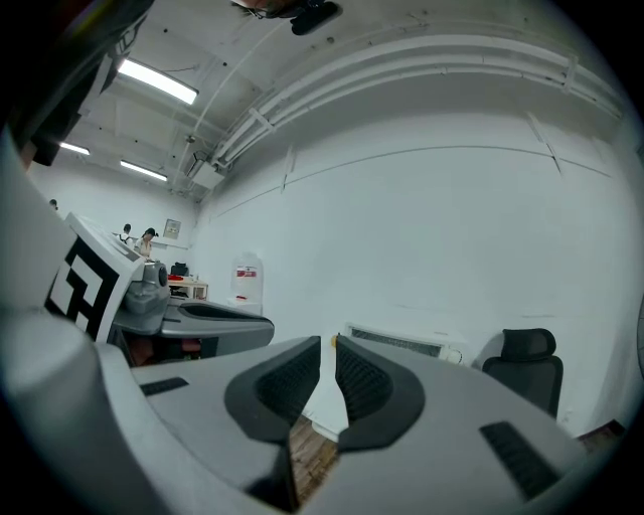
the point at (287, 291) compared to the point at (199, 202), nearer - The point at (287, 291).
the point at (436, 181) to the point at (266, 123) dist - 1.8 m.
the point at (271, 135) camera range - 2.1 m.
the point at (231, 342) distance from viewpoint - 0.1 m.
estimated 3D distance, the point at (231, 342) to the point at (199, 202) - 5.7 m.
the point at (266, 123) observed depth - 1.3 m.
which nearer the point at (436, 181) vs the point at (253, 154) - The point at (436, 181).
